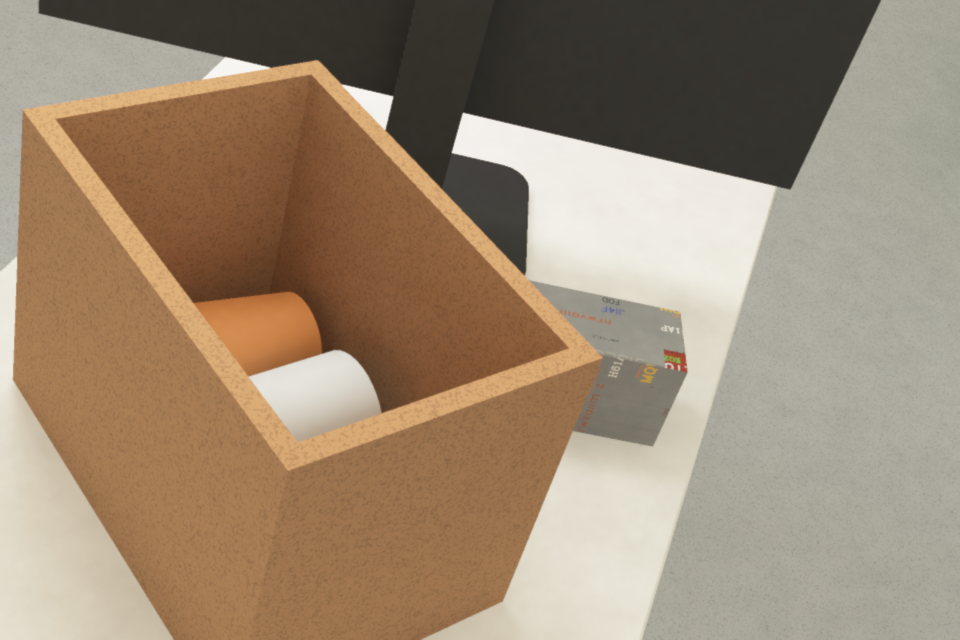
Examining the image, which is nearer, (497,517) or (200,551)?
(200,551)

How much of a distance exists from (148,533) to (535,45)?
1.604 ft

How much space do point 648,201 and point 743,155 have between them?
0.165 metres

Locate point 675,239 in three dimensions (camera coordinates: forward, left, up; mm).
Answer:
(1261, -174, 72)

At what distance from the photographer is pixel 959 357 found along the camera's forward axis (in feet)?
8.741

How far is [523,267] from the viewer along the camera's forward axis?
3.808ft

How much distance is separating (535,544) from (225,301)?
0.867 ft

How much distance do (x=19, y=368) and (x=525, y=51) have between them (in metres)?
0.444

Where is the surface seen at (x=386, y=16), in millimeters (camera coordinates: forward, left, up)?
(1077, 71, 231)

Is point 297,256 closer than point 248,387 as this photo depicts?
No

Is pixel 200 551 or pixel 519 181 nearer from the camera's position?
pixel 200 551

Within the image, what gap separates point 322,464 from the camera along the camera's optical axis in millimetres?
671

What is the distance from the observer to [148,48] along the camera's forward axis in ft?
9.114

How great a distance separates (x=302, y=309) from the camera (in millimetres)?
956

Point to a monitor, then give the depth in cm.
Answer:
[545,75], 110.4 cm

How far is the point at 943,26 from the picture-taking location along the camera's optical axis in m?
3.762

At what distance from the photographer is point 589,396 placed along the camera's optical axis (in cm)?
102.0

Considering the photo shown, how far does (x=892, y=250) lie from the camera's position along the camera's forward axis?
2.885m
